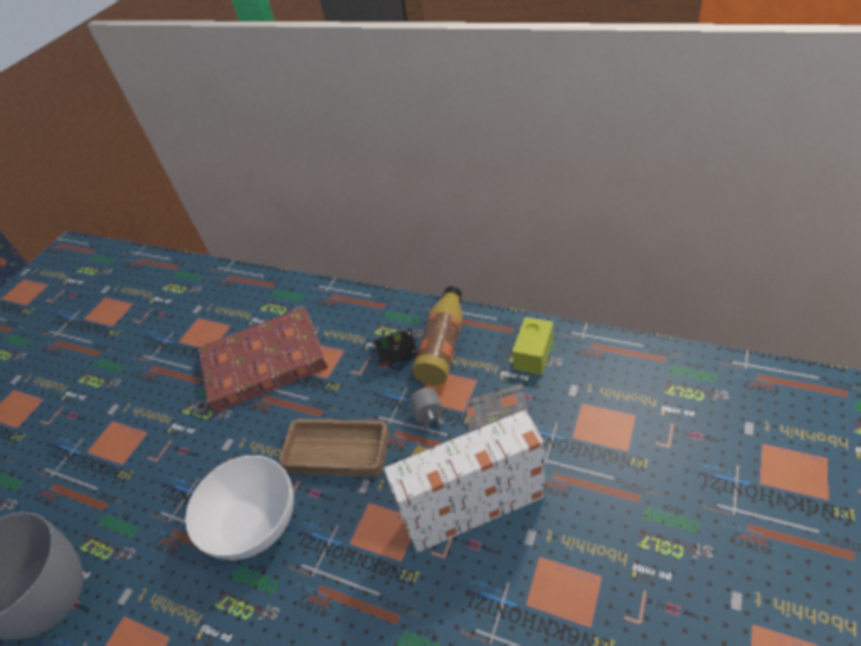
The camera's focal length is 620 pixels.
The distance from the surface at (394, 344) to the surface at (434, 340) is 6.4cm.
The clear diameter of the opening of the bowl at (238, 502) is 12.8cm.
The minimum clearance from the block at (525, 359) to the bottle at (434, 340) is 8.8cm.
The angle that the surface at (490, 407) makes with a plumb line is 76 deg.
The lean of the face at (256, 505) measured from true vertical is 90 deg.
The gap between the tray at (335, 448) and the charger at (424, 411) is 4.0cm.
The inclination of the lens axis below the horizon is 46 deg.
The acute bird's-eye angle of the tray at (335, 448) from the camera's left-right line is 7 deg.
